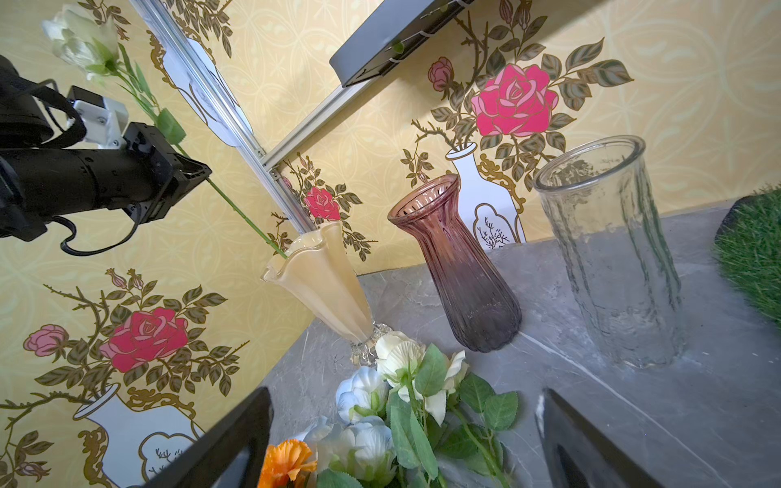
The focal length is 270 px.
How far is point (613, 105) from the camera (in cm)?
39.6
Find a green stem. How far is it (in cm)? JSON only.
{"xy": [481, 448], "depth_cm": 27.2}
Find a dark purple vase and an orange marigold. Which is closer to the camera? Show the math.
Dark purple vase: pixel (476, 293), depth ≈ 34.5 cm
Orange marigold: pixel (286, 463), depth ≈ 24.1 cm
Compare the depths: 24.1 < 34.5
Closer: orange marigold
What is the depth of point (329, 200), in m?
0.781
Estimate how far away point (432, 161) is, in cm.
57.4
